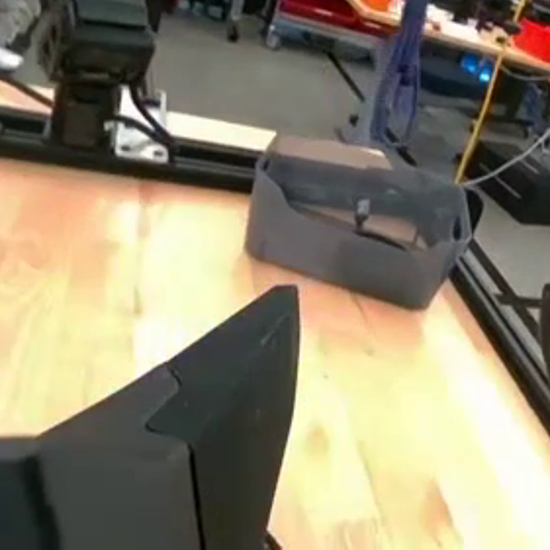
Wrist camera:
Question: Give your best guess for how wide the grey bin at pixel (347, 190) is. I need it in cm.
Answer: 17.9 centimetres

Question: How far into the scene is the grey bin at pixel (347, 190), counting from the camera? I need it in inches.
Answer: 23.4 inches

